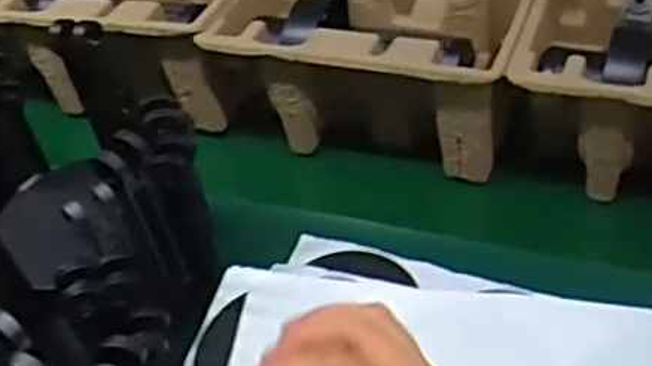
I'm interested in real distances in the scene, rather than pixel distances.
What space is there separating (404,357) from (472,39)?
1.099ft

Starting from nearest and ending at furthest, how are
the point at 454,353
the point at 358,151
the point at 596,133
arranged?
the point at 454,353, the point at 596,133, the point at 358,151

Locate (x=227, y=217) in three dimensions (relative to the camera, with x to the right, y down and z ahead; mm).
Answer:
(-67, 23, 573)

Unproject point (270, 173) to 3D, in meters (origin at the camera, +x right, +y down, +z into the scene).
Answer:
(-0.045, -0.008, 0.677)

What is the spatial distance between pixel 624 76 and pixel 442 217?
0.179 metres

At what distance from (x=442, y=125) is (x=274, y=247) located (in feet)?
0.470

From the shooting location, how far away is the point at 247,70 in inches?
24.27

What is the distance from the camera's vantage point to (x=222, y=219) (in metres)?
0.571

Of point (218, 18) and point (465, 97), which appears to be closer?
point (465, 97)

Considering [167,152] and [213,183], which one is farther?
[213,183]

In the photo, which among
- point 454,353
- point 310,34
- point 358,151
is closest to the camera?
point 454,353

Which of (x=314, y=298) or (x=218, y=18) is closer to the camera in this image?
(x=314, y=298)

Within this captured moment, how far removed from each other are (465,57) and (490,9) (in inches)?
1.62

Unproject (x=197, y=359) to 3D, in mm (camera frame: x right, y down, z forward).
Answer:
(-71, 97, 473)

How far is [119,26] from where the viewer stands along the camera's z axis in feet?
2.022

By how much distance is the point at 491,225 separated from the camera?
619 mm

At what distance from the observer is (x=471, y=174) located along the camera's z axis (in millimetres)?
605

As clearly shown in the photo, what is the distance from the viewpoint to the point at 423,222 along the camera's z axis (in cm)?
64.0

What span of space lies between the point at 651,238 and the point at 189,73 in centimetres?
36.0

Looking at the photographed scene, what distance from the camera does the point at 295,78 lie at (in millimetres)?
596

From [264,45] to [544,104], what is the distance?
0.645 feet

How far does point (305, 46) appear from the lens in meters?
0.576

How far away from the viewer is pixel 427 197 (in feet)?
2.087
